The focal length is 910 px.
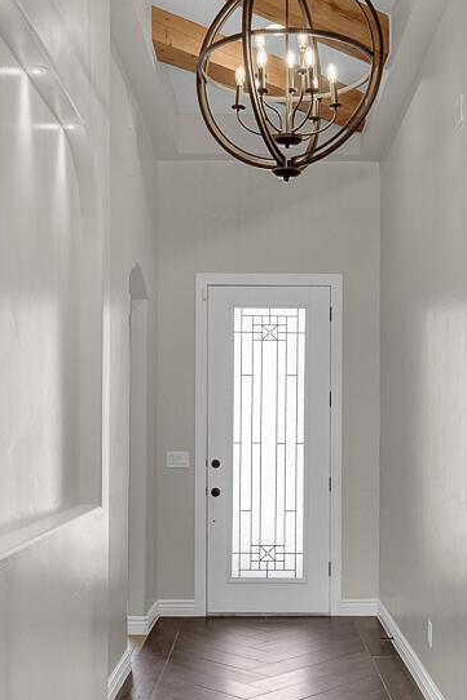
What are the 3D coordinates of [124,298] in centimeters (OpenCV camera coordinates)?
(-57, -26, 484)

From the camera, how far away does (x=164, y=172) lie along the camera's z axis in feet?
21.2

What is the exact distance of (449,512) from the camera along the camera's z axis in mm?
3860

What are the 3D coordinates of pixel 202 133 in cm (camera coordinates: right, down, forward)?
(-20, -144, 624)

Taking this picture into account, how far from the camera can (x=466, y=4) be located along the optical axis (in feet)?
12.2

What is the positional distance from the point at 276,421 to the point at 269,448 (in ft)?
0.63

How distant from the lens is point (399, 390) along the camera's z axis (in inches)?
214

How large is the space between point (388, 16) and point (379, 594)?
3661 millimetres

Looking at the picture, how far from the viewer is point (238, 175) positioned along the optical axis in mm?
6465

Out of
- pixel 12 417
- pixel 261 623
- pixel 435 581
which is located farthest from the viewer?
pixel 261 623

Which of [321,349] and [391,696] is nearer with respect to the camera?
[391,696]

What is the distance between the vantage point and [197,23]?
17.5 feet

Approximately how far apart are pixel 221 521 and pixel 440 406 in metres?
2.50

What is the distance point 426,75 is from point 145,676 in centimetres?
337

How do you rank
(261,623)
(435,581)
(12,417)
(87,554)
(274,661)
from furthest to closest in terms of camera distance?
(261,623) → (274,661) → (435,581) → (87,554) → (12,417)

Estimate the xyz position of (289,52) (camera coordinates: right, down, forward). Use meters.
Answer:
(0.17, -0.92, 2.90)

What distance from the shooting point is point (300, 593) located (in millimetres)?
6207

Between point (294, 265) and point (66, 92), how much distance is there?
136 inches

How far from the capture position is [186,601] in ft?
20.3

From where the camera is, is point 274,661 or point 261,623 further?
point 261,623

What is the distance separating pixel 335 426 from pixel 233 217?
1.62m

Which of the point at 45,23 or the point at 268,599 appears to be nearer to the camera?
the point at 45,23

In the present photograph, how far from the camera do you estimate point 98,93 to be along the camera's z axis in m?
3.70
